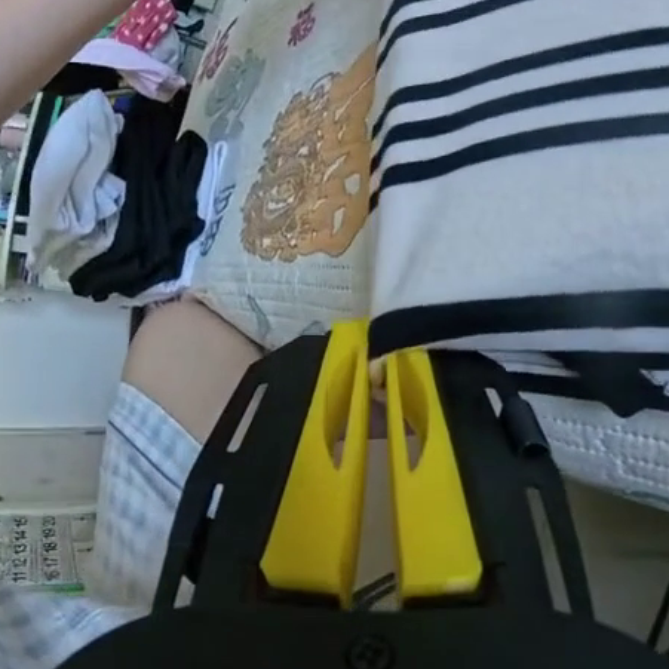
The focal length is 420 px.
Question: Check: the spot at pixel (468, 481) nearer than 0.1 meters to camera?
Answer: Yes

Question: Depth of the spot at pixel (264, 497) from the viewer? [m]
Answer: 0.07 meters

Question: Looking at this photo, is the spot at pixel (500, 506) or the spot at pixel (89, 368) farther from where the picture was taken?
Answer: The spot at pixel (89, 368)

